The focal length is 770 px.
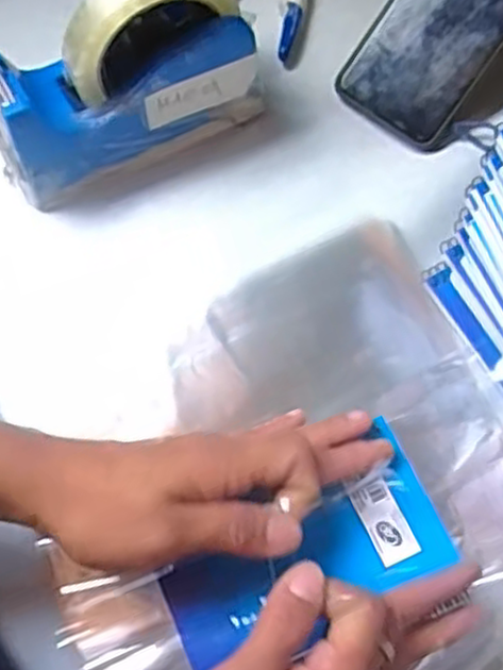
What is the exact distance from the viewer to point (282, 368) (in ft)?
1.44

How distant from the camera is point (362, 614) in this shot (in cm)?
31.1

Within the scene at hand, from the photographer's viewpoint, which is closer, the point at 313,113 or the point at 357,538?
the point at 357,538

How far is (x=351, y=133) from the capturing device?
1.624 feet

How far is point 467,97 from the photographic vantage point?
0.47 metres

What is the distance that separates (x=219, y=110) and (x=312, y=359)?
0.553 feet

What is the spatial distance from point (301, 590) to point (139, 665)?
0.434ft

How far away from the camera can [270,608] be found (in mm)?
311

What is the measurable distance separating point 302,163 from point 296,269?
8.2cm

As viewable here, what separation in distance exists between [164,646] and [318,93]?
13.86 inches

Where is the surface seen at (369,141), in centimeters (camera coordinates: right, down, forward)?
(7.6, -12.4, 49.0)

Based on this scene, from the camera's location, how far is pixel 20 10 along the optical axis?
20.83 inches

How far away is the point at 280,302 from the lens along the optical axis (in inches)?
17.65

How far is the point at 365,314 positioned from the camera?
444 millimetres

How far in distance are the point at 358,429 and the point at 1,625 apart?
8.16 inches

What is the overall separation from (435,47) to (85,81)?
218 mm

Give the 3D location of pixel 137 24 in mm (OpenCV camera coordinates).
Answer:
(-62, -170, 417)

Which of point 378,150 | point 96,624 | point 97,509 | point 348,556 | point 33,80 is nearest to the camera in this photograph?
point 97,509

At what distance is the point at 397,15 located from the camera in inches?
18.95

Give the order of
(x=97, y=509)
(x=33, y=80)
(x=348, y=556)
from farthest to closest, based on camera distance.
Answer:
(x=33, y=80)
(x=348, y=556)
(x=97, y=509)

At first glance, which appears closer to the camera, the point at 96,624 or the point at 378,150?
the point at 96,624

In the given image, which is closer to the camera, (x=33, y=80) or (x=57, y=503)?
(x=57, y=503)

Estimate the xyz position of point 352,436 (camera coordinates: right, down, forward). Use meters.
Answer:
(0.048, 0.048, 0.366)
